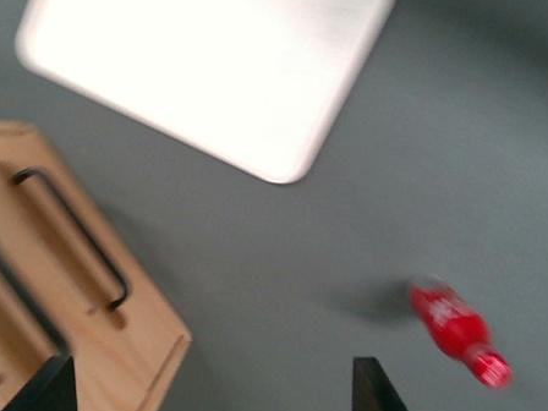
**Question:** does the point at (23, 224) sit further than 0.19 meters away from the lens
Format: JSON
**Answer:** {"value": true}

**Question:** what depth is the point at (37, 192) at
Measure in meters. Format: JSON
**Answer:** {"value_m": 0.466}

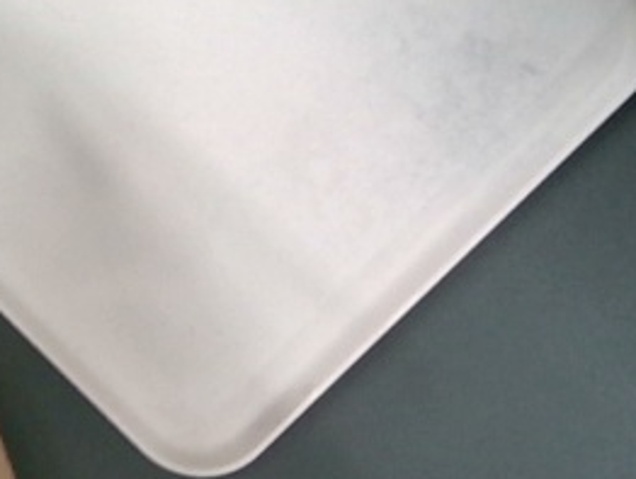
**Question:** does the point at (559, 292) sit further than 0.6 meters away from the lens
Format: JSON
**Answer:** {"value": false}

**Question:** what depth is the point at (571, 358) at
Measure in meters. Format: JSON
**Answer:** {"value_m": 0.371}

